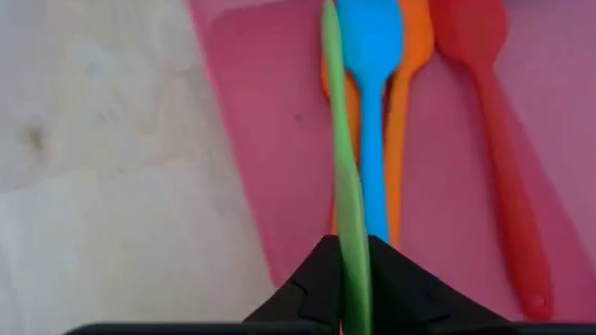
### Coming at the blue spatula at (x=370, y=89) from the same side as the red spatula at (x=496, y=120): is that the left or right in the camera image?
right

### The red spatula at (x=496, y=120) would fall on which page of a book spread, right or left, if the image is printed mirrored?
left

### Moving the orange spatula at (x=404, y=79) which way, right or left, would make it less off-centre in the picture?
left

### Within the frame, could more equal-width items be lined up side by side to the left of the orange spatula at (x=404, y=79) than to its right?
yes

